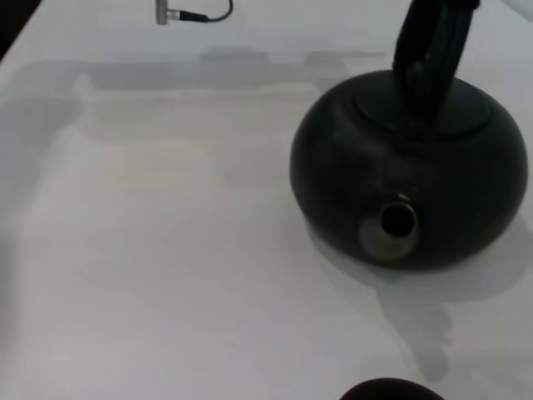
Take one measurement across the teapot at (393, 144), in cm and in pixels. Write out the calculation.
Real span ~ 12.1 cm
Endpoints: (290, 177), (505, 109)
Span in the image = sqrt((505 - 290)**2 + (177 - 109)**2) = 225 px
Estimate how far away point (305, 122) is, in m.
0.29
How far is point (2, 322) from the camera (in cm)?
26.3
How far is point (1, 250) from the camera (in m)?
0.30
